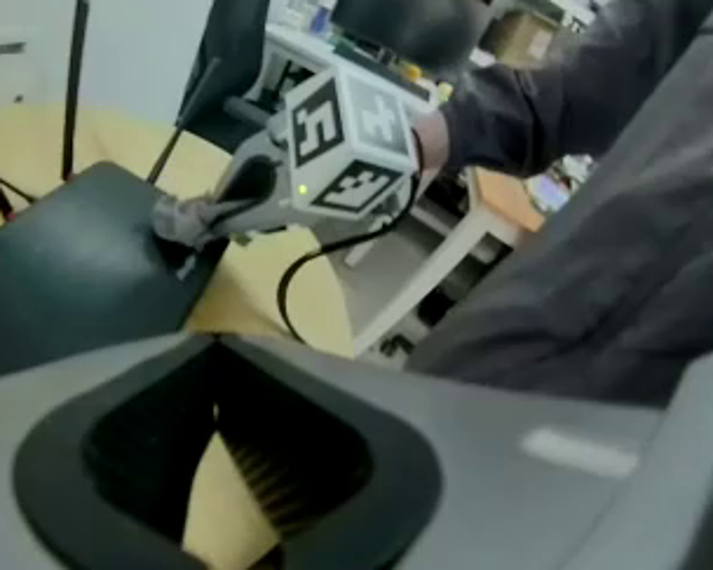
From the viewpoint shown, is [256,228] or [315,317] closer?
[256,228]

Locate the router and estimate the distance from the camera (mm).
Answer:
(41, 277), 194 mm

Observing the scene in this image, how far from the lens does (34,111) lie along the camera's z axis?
309mm

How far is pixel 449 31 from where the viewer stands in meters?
1.35

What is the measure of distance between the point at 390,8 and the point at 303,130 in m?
1.51

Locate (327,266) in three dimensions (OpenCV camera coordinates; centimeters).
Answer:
(-3.6, -2.3, 46.7)

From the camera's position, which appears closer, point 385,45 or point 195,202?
point 195,202

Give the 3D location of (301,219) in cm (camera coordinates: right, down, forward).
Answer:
(-4.2, -5.1, 27.9)

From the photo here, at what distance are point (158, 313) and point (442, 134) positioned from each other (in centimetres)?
26.5

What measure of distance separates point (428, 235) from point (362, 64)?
1.40 m

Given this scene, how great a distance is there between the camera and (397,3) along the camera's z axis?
127.9cm

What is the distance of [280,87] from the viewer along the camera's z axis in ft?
5.41

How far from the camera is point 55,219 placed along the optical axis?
223 millimetres

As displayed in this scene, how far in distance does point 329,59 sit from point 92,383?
1.48 metres

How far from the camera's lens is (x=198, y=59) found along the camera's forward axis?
78.2cm

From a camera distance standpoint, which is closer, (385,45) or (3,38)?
(3,38)

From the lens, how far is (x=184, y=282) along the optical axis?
0.911ft

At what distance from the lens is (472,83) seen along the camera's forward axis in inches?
10.65
